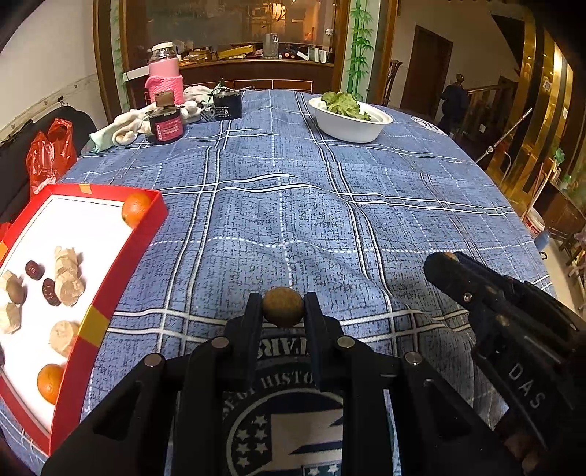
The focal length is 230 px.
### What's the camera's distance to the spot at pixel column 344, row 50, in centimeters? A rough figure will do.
I'd estimate 80 cm.

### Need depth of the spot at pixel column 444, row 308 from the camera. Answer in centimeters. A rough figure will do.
The depth is 15 cm.

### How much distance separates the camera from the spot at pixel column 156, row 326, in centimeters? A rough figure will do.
Looks like 13 cm.

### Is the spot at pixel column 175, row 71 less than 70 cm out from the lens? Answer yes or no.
yes

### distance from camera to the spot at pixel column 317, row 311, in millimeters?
Around 102 mm.

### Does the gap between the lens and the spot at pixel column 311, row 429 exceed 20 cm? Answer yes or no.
no

